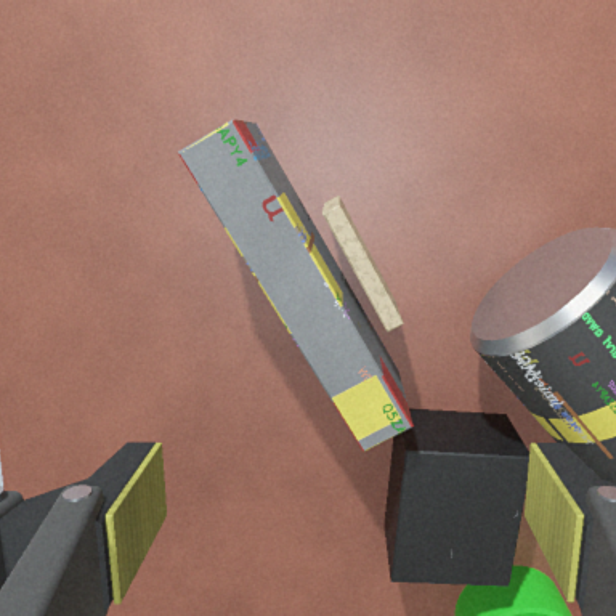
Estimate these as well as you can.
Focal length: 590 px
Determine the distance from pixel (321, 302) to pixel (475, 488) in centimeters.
11.2
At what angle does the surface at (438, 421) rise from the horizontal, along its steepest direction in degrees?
90
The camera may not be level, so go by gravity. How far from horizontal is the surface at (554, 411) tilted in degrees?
51
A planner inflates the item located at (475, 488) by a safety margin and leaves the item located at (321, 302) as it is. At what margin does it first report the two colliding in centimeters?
1.7
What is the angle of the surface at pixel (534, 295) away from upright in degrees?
0
